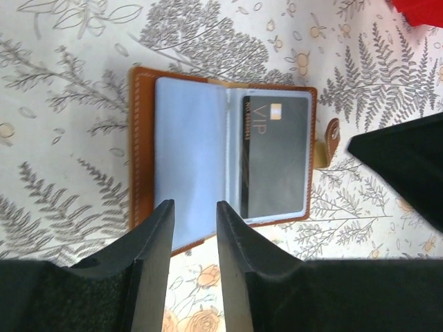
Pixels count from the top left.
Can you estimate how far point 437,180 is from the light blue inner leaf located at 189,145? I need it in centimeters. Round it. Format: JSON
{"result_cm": 13}
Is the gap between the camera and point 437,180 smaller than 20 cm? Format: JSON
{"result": true}
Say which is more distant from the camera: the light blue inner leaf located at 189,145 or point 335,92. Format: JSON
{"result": "point 335,92"}
